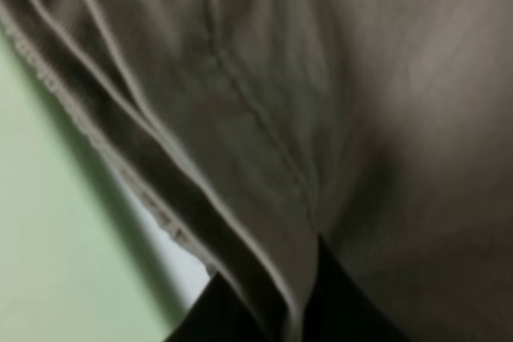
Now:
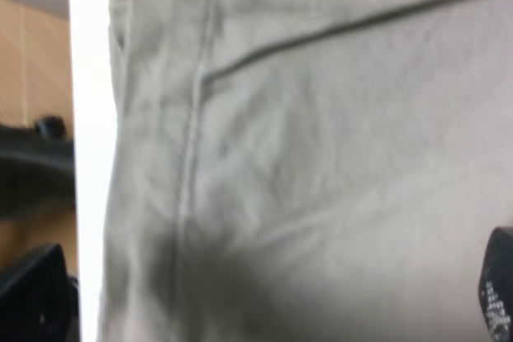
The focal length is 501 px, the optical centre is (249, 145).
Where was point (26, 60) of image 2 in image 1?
out of view
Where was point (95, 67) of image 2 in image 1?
out of view
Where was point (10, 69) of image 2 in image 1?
out of view
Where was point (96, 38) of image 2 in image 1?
out of view
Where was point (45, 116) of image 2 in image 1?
out of view
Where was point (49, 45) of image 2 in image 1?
out of view
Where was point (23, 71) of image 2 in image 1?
out of view
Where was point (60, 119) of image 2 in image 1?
out of view
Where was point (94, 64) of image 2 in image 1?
out of view
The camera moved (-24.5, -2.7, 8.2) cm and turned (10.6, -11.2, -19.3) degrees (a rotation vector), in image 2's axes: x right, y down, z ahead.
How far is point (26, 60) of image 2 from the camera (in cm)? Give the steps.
Same point in image 1: out of view, so can't triangulate
Estimated depth ≈ 110.5 cm
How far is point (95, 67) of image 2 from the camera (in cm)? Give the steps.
Same point in image 1: out of view, so can't triangulate
Estimated depth ≈ 22.8 cm
